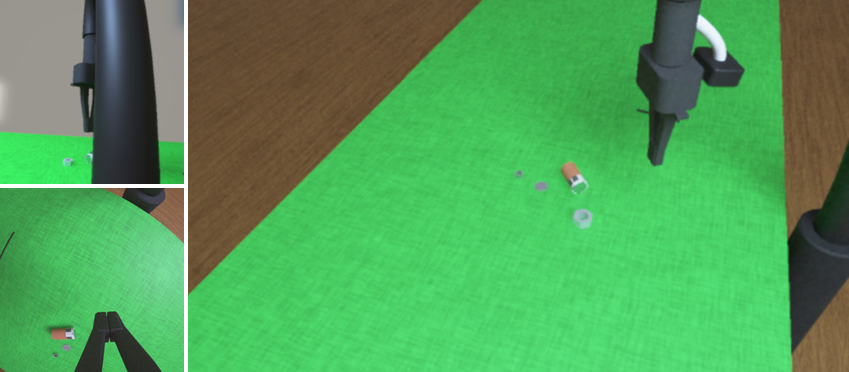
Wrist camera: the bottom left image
Operator: Approach-axis distance from fingertips to the coin seen at (66, 347), please. [centimetres] No need to be exact.
Robot: 10 centimetres
Operator: How far does the hand have to reach forward to get level with the battery seen at (63, 333), in centimetres? No need to be exact.
Robot: 8 centimetres
Operator: how far sideways is the driver bit seen at (6, 245) from the tool tip
[centimetres] No need to be exact.
Robot: 22 centimetres to the left
Operator: Distance and direction, both horizontal and vertical, from the gripper's aim to the nut seen at (56, 354), in centimetres? No need to be exact.
Robot: 11 centimetres to the left / 17 centimetres down
Operator: How far is the driver bit seen at (6, 245) from me, looking through this camera, in centimetres? No need to be exact.
Robot: 21 centimetres
Operator: Q: lateral offset of the battery seen at (63, 333) from the end effector's fingertips. [centimetres] No need to be exact.
Robot: 8 centimetres to the left
Operator: Need the left-right offset of the coin seen at (66, 347) wrt the fingertips. [centimetres] No need to be exact.
Robot: 8 centimetres to the left
